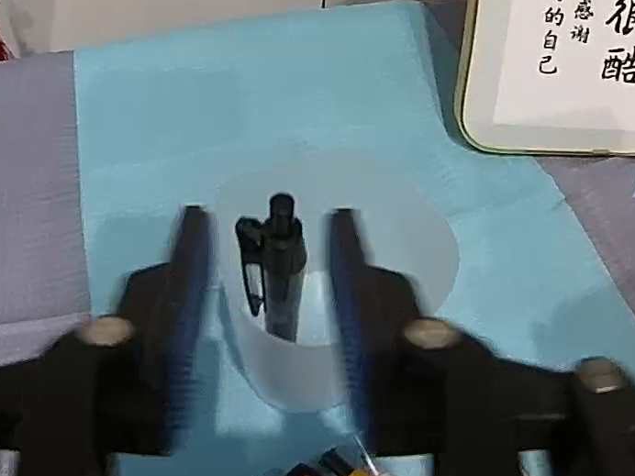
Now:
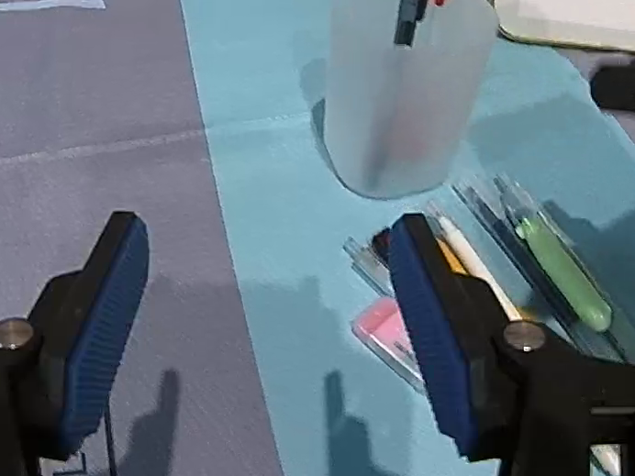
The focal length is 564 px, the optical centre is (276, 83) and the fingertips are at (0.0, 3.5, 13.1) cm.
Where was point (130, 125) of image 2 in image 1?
[10, 297]
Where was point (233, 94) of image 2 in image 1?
[127, 251]
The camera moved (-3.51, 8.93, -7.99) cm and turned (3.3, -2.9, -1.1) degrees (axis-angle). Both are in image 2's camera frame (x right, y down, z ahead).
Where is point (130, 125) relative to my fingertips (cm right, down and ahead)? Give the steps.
Same point in image 1: (10, 297)
Lens distortion: too large to triangulate
Depth by eye ≈ 31.3 cm
Right of the camera ≈ -8.3 cm
Down from the camera ≈ 2.4 cm
Offset = (right, down, depth) - fingertips = (-8.3, 2.4, 31.3) - (0.0, 3.5, 13.1) = (-8.3, -1.1, 18.2) cm
Is that point where the fingertips would close? no
